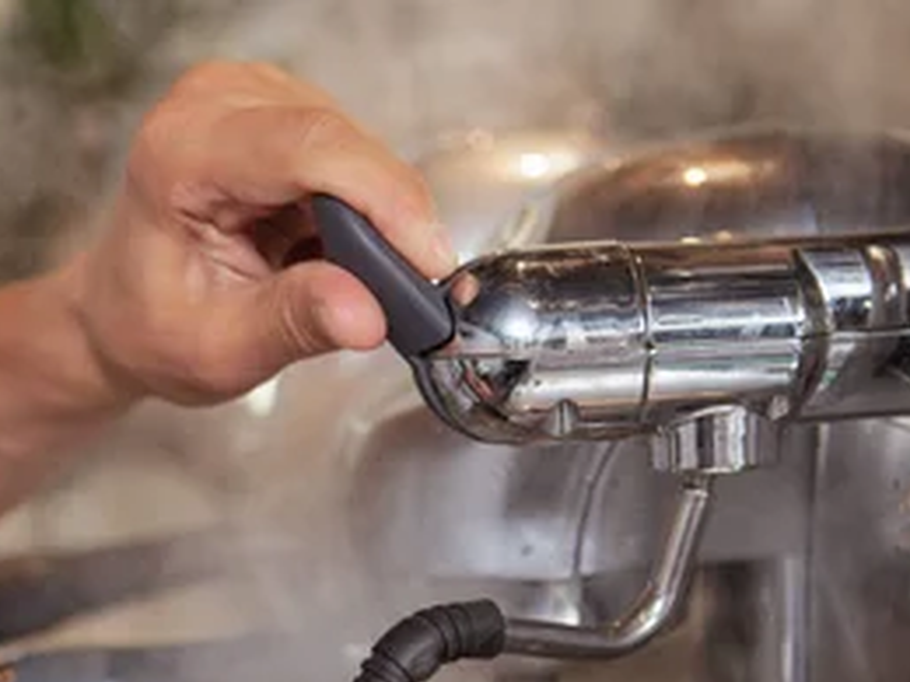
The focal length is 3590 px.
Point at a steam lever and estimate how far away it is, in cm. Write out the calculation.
Location: (386, 278)
Endpoints: (316, 197), (442, 344)
Apparent size = √((442 - 316)² + (344 - 197)²) = 194 px
Physical size ≈ 4.7 cm
Depth = focal length · physical size / apparent size = 3590 · 4.7 / 194 = 87.0 cm
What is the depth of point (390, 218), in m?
0.910
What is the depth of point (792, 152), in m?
0.965
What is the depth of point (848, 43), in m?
1.024
